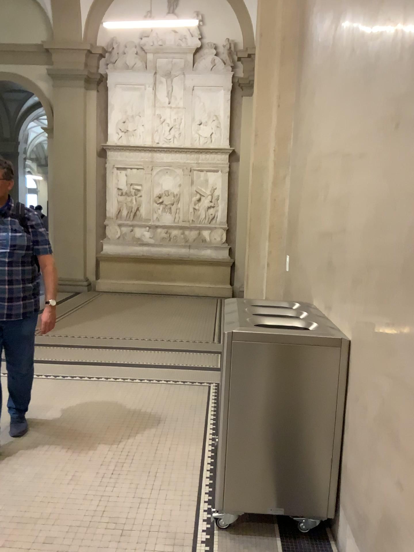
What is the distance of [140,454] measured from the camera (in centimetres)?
294

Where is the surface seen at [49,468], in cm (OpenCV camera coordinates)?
(-95, 116, 276)

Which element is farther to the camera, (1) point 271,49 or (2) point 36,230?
(1) point 271,49

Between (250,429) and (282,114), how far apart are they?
3185 millimetres

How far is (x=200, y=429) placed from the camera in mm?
3318

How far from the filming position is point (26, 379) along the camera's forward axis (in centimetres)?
312

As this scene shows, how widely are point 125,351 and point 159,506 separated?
2529 mm

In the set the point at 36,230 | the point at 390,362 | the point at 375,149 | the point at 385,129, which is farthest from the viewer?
the point at 36,230

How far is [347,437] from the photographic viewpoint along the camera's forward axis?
2.06 m

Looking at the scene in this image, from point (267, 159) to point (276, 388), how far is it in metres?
2.97

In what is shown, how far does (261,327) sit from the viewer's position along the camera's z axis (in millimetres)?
2283

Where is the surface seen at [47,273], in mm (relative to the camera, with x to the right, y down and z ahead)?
(-1009, -3, 2902)

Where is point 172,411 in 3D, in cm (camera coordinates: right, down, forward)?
(-28, 108, 361)

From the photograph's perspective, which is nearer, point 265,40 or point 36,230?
point 36,230

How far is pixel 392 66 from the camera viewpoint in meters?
1.70

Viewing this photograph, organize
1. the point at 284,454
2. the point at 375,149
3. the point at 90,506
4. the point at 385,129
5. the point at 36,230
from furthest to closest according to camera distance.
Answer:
the point at 36,230 > the point at 90,506 > the point at 284,454 > the point at 375,149 > the point at 385,129

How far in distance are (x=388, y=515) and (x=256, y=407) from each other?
749 millimetres

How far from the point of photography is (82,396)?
12.6 ft

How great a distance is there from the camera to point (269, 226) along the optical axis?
14.8 ft

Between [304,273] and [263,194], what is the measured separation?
4.81ft

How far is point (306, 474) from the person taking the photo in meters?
2.20

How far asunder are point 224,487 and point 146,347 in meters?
2.75

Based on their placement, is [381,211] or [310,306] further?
[310,306]
